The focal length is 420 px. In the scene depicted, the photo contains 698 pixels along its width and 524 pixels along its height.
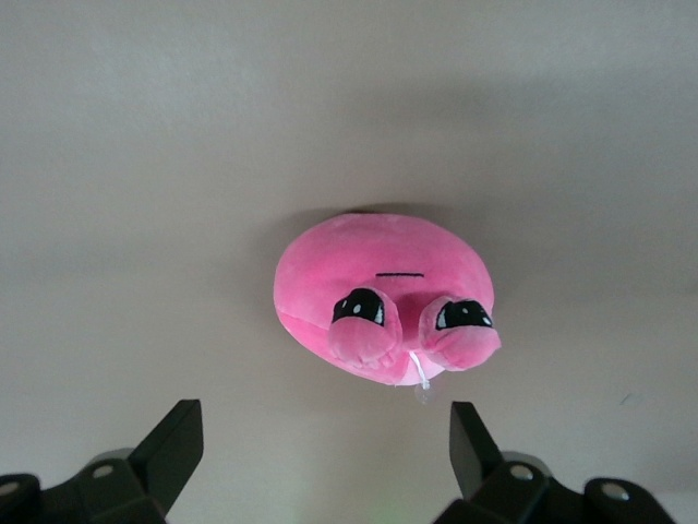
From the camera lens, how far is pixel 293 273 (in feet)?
1.121

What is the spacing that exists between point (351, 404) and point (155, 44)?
1.385ft

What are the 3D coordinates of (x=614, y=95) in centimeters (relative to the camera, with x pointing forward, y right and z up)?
(38.7, 24.2, 15.8)

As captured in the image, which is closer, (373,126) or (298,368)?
(373,126)

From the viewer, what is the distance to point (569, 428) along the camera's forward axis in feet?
1.787

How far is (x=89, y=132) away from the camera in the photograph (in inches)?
14.91

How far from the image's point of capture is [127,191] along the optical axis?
40.1 centimetres

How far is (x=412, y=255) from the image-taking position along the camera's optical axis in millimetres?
315

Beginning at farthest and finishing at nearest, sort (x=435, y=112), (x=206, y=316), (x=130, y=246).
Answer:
(x=206, y=316)
(x=130, y=246)
(x=435, y=112)

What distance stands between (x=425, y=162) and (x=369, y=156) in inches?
2.15

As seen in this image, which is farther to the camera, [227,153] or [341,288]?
[227,153]

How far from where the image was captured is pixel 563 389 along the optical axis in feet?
1.703

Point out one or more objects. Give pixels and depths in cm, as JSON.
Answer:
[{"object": "pink toy", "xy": [381, 306], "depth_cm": 27.2}]

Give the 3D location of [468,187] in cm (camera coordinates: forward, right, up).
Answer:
(41.5, 11.4, 7.8)

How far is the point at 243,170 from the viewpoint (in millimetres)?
399

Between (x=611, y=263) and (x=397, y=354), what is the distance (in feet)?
1.065

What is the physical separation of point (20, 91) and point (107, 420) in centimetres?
36.6

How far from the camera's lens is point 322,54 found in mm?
363
